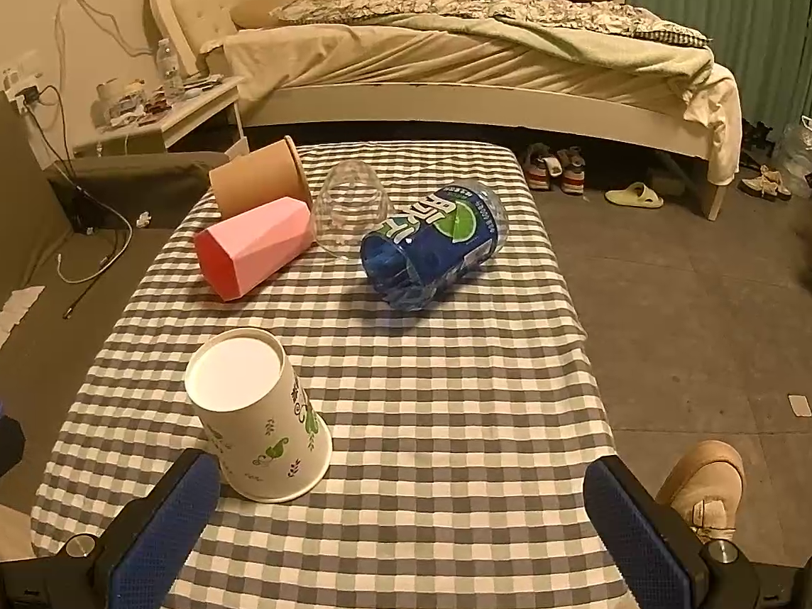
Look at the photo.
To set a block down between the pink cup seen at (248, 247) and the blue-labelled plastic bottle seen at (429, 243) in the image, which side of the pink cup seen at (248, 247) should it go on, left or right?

Right.

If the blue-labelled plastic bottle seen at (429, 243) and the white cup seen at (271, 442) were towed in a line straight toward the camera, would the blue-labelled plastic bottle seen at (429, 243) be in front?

No.

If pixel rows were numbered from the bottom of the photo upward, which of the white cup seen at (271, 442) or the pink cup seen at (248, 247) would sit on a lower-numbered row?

The white cup.

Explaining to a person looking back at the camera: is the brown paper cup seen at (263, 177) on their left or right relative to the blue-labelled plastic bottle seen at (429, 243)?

Right.

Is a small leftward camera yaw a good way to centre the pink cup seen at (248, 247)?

Yes.

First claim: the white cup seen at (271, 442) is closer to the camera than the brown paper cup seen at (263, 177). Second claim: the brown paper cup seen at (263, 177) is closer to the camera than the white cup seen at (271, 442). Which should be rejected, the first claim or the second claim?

The second claim.

